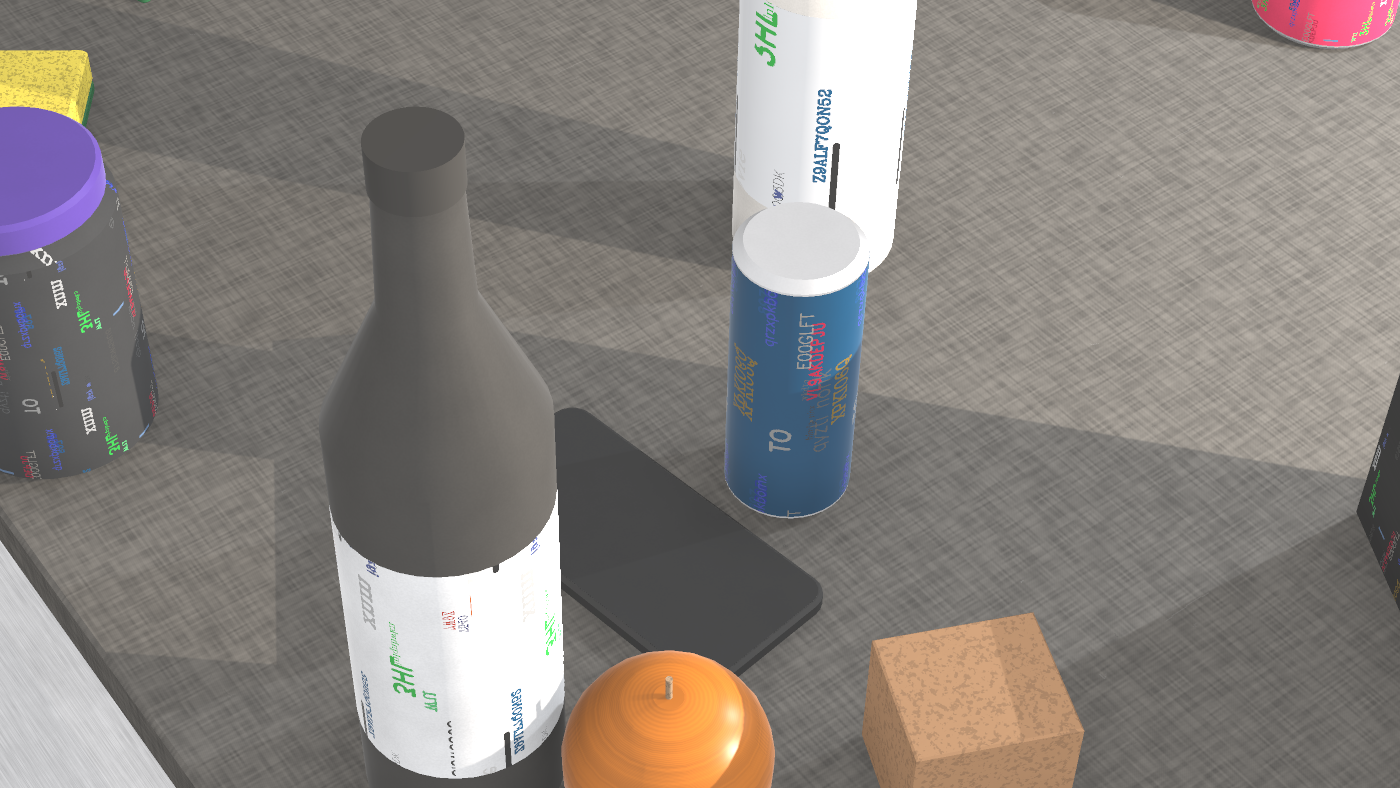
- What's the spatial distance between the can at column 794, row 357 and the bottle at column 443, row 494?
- About 8.5 inches
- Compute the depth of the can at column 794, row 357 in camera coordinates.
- About 36.4 inches
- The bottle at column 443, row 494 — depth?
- About 29.5 inches
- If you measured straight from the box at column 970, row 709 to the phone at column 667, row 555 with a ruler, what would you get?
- About 6.5 inches
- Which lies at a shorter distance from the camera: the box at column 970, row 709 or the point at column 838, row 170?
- The box at column 970, row 709
